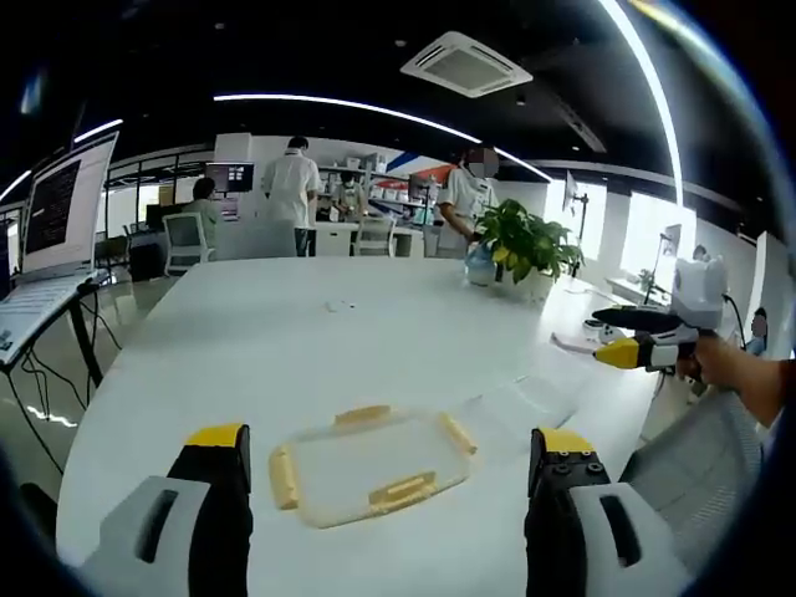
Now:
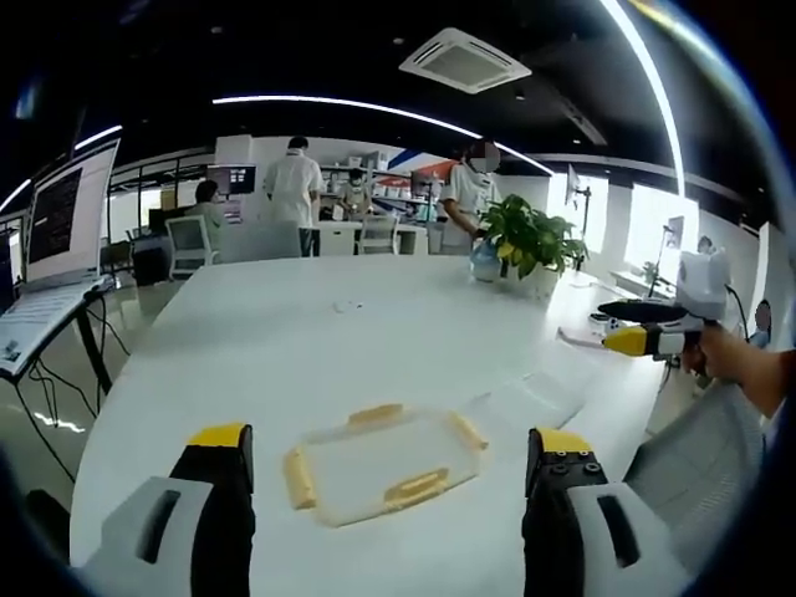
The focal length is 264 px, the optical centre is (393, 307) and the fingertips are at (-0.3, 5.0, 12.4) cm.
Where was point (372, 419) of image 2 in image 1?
[359, 420]
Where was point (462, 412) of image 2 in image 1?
[453, 414]
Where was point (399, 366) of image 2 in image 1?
[390, 367]
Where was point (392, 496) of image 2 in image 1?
[378, 499]
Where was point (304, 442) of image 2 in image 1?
[291, 440]
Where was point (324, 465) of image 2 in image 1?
[310, 465]
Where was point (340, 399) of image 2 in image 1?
[328, 399]
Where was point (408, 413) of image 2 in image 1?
[396, 415]
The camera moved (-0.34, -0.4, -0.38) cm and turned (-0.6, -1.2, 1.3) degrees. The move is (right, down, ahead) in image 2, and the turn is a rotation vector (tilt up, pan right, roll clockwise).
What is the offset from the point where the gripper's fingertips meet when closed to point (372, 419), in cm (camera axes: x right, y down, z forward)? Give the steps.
Match in image 1: (359, 420)
Lens distortion: small
Without the rotation = (359, 420) rotated by (0.6, 1.2, -1.3) degrees = (367, 417)
Parallax in x = 367 - 372 = -5 px, too small to triangulate
Depth ~ 26.1 cm
Right of the camera ~ -2.2 cm
Down from the camera ~ 11.9 cm
From the fingertips = (right, down, depth) - fingertips = (-2.2, 11.9, 26.1) - (-0.3, 5.0, 12.4) = (-1.9, 6.9, 13.7) cm
Would closing now pinch that exact spot? no
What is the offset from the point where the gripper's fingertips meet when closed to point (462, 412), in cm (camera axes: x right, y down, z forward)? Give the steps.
Match in image 1: (453, 414)
Lens distortion: small
Without the rotation = (453, 414) rotated by (0.6, 1.2, -1.3) degrees = (461, 410)
Parallax in y = 410 - 412 = -2 px, too small to triangulate
Depth ~ 30.1 cm
Right of the camera ~ 8.6 cm
Down from the camera ~ 13.0 cm
From the fingertips = (right, down, depth) - fingertips = (8.6, 13.0, 30.1) - (-0.3, 5.0, 12.4) = (8.9, 8.0, 17.7) cm
Would closing now pinch that exact spot? no
